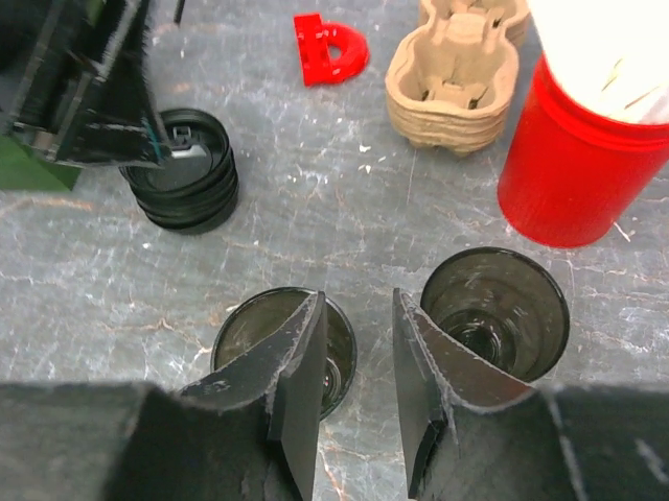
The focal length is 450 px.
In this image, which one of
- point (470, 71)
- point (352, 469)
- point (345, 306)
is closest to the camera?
point (352, 469)

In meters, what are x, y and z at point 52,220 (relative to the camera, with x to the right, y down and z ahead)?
(-0.278, -0.029, 0.463)

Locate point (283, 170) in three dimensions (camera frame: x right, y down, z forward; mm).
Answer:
(-49, -79, 453)

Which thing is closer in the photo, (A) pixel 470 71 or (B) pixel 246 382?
(B) pixel 246 382

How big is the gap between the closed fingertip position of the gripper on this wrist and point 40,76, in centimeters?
17.7

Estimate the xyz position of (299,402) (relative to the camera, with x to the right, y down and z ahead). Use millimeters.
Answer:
(-6, 29, 86)

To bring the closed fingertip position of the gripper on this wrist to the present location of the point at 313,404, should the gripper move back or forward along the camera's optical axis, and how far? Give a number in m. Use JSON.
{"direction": "back", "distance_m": 0.040}

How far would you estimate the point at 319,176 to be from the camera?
17.49 inches

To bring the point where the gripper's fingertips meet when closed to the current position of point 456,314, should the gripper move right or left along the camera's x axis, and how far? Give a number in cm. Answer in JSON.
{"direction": "right", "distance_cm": 8.9}

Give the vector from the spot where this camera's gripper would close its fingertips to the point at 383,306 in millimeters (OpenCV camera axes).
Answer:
(33, 30, 228)

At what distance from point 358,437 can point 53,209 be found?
0.38 metres

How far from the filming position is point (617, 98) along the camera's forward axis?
24.9cm

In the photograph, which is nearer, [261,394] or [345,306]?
[261,394]

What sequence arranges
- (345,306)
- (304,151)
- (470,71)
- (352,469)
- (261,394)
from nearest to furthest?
(261,394) → (352,469) → (345,306) → (470,71) → (304,151)

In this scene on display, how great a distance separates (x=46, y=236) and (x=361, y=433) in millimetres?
356

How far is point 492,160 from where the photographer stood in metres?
0.43

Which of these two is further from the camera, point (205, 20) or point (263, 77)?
point (205, 20)

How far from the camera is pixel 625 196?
0.31 metres

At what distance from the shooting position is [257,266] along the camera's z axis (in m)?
0.41

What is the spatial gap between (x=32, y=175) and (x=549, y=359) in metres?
0.48

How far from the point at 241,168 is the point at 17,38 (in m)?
0.26

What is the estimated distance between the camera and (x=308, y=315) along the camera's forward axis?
120 mm

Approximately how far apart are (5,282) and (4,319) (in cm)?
3.8

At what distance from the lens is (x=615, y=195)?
0.31 m

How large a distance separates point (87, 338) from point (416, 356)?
0.39 m

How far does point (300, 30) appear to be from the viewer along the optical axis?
51.1 cm

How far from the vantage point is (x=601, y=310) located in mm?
350
